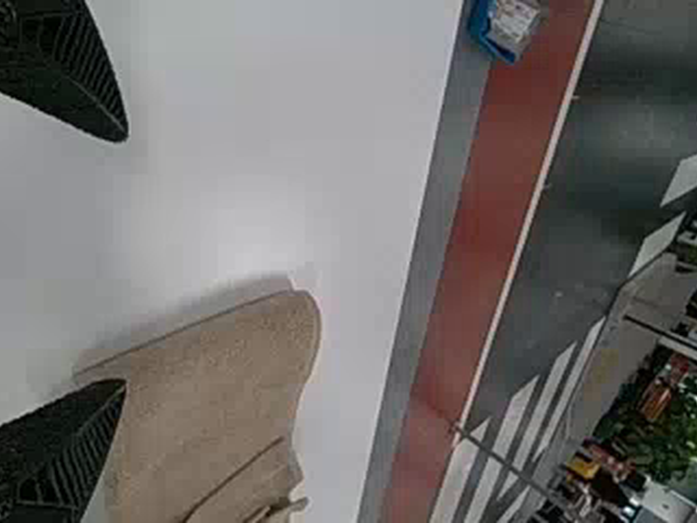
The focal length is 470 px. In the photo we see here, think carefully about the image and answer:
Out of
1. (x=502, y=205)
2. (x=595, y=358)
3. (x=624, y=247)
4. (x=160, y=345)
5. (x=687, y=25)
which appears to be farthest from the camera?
(x=595, y=358)

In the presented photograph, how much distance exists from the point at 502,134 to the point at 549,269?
1663mm

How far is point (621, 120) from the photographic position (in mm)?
3434

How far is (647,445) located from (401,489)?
22.864ft

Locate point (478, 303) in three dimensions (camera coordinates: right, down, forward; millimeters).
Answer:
(756, 250, 2837)

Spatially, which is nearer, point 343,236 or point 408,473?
point 343,236

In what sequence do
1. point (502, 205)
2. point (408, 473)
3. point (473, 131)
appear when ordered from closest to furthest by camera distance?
1. point (473, 131)
2. point (502, 205)
3. point (408, 473)

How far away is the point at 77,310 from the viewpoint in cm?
25.7

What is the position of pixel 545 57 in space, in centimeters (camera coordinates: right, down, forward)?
(91.5, -95.1, 225.4)

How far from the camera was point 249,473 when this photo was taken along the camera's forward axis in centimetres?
40.3

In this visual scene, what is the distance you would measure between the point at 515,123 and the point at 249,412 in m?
2.24

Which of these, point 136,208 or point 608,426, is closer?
point 136,208

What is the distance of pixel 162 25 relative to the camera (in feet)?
0.76

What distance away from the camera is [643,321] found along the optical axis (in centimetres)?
741.5

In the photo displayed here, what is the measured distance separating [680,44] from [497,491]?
4.59 m

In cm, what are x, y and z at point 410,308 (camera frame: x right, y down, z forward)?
(29.0, 22.3, 227.5)

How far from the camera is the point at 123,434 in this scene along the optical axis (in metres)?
0.28

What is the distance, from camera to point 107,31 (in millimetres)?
214

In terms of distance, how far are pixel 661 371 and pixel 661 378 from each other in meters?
0.13

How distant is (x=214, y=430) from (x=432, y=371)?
2.54 metres

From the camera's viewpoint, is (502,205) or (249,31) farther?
(502,205)

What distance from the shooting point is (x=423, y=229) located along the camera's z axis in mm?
2065

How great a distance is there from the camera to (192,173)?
276 millimetres
